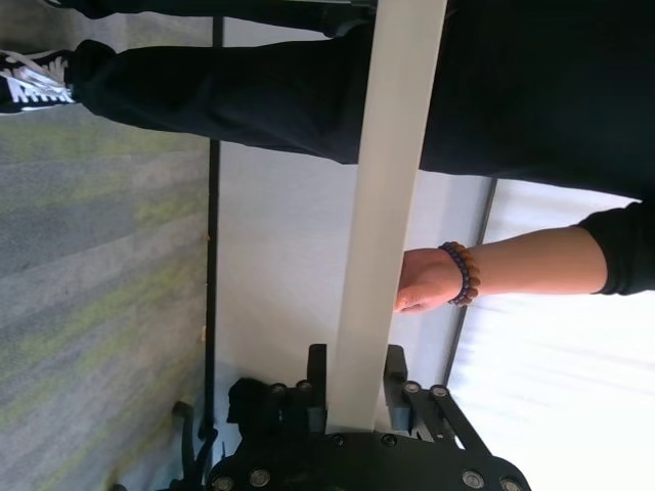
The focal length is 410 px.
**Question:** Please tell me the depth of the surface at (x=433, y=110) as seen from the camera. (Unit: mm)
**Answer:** Close to 534 mm.

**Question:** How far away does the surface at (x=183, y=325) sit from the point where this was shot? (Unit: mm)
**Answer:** Somewhere near 1535 mm.

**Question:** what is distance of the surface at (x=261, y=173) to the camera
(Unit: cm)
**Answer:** Maybe 147.0 cm.

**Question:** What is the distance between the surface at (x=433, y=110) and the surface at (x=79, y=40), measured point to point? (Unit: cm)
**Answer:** Roughly 83.0 cm in a straight line.

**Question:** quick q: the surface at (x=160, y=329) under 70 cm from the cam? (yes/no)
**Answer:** no

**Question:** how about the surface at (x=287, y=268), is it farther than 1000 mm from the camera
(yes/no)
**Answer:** yes

